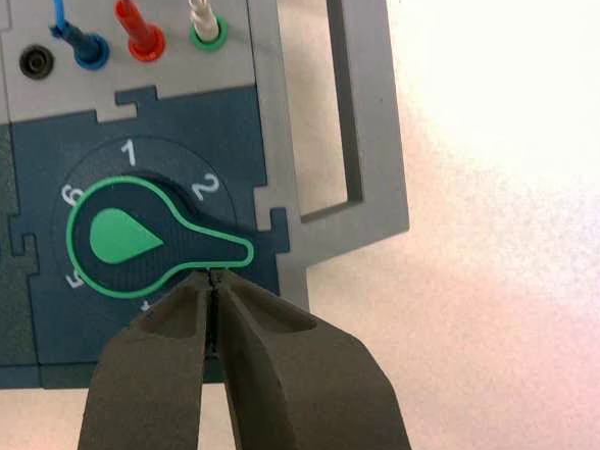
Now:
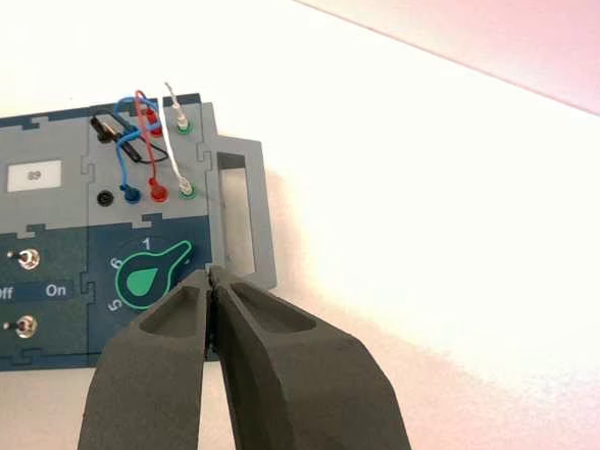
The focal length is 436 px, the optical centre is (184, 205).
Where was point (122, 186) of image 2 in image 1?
[61, 29]
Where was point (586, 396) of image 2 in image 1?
out of view
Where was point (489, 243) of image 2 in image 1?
out of view
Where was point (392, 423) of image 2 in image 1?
on the gripper
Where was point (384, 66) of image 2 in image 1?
out of view
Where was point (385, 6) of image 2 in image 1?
out of view
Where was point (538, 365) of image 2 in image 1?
out of view
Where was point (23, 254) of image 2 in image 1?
out of view
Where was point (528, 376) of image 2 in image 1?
out of view
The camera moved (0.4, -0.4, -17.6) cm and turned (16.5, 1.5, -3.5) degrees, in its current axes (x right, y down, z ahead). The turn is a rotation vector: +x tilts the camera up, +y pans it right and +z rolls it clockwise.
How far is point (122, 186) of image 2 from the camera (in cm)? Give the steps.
Match in image 1: (61, 29)
Lens distortion: small
Without the rotation = (61, 29) rotated by (-16.5, -1.5, 3.5) degrees = (64, 155)
Shift in x = 64 - 122 = -58 px
Pixels from centre = 64 - 184 = -120 px
Depth = (focal length × move right - pixels from centre × move ahead) / shift = (436 × 0.4 - (-120) × (-17.6)) / (-58) = (174.4 - 2112) / (-58) = -1937.6 / (-58) = 33.4 cm
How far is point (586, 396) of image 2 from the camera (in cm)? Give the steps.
Match in image 1: out of view, so can't triangulate
Estimated depth ≈ 34.5 cm
